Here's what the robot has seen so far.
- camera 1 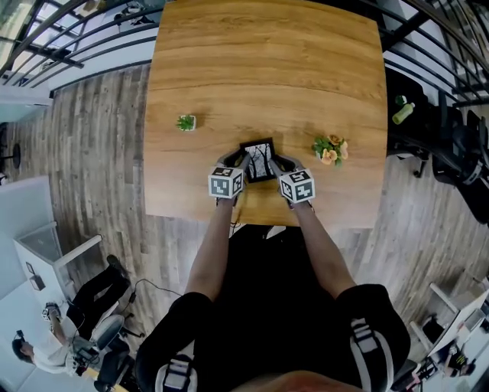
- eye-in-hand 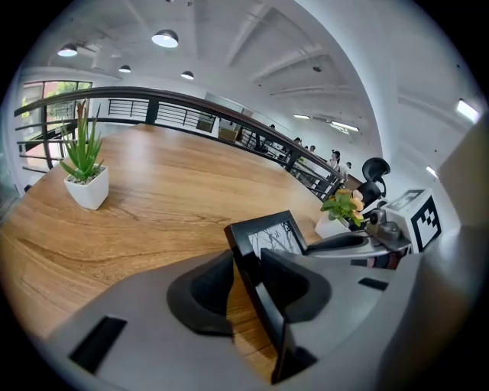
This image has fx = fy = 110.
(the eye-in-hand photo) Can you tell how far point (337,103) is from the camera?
Looks like 8.7 feet.
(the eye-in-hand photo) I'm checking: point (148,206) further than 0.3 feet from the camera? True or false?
True.
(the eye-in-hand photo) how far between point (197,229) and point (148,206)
About 0.3 feet, straight-line.
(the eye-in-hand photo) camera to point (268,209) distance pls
0.9 feet from the camera.
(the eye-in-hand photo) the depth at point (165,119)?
Somewhere near 12.3 feet.
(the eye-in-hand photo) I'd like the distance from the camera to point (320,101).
Somewhere near 10.3 feet.
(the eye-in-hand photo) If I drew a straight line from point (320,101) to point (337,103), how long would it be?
Estimated: 2.3 feet.
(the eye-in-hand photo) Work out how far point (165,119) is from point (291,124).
It's about 20.0 feet.
